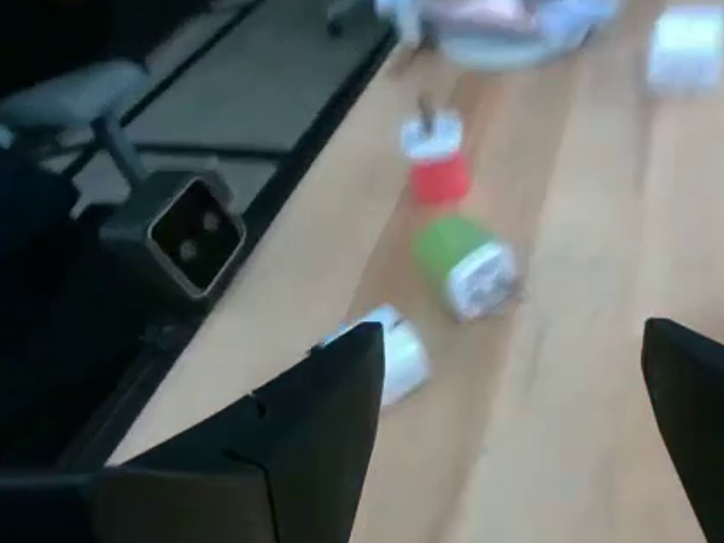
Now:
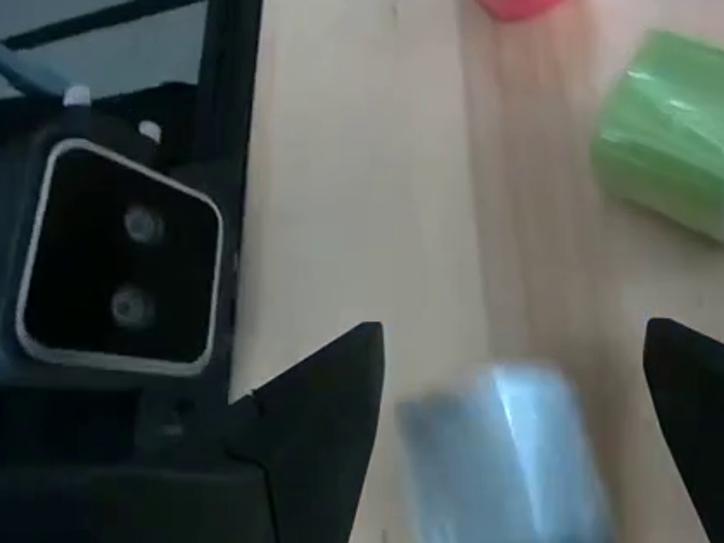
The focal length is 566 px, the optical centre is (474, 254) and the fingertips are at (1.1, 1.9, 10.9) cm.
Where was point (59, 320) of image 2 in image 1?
[163, 237]
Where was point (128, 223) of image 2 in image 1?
[205, 217]
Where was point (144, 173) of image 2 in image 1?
[220, 202]
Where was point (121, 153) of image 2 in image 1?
[216, 191]
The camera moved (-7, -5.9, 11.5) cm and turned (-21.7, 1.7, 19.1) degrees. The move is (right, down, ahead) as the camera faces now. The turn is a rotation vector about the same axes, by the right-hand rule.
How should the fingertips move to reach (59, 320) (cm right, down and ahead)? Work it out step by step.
Match in image 1: (163, 237)
Lens distortion: small
With the camera's turn undone = (163, 237) rotated by (21.7, -1.7, -19.1) degrees = (100, 130)
Disparity in y = 130 − 320 = -190 px
Pixels from centre = 130 − 254 = -124 px
Depth = (focal length × move down − pixels from centre × move ahead) / disparity = (566 × (-5.9) − (-124) × 11.5) / (-190) = (-3339.4 − (-1426)) / (-190) = -1913.4 / (-190) = 10.1 cm
Right of the camera = (x − centre x) × depth / focal length = (59 − 474) × 10.1 / 566 = -7.4 cm
Down from the camera = (y − centre y) × depth / focal length = (320 − 254) × 10.1 / 566 = 1.2 cm
From the fingertips = (right, down, depth) − fingertips = (-7.4, 1.2, 10.1) − (1.1, 1.9, 10.9) = (-8.5, -0.7, -0.8) cm
Between the fingers? no
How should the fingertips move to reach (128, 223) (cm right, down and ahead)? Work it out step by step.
Match in image 1: (205, 217)
Lens distortion: small
With the camera's turn undone = (205, 217) rotated by (21.7, -1.7, -19.1) degrees = (130, 94)
Disparity in y = 94 − 223 = -129 px
Pixels from centre = 94 − 254 = -160 px
Depth = (focal length × move down − pixels from centre × move ahead) / disparity = (566 × (-5.9) − (-160) × 11.5) / (-129) = (-3339.4 − (-1840)) / (-129) = -1499.4 / (-129) = 11.6 cm
Right of the camera = (x − centre x) × depth / focal length = (128 − 474) × 11.6 / 566 = -7.1 cm
Down from the camera = (y − centre y) × depth / focal length = (223 − 254) × 11.6 / 566 = -0.6 cm
From the fingertips = (right, down, depth) − fingertips = (-7.1, -0.6, 11.6) − (1.1, 1.9, 10.9) = (-8.2, -2.5, 0.7) cm
Between the fingers? no
